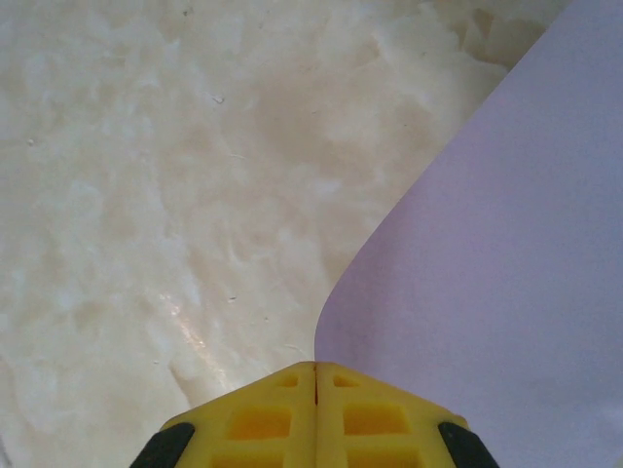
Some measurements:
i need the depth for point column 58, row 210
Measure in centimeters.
~18.9 centimeters
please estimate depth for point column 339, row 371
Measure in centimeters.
~8.4 centimeters
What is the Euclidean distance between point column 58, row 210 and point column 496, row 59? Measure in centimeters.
~21.3 centimeters
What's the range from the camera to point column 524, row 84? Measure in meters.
~0.150 meters
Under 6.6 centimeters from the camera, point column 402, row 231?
No
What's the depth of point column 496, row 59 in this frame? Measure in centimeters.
~15.6 centimeters
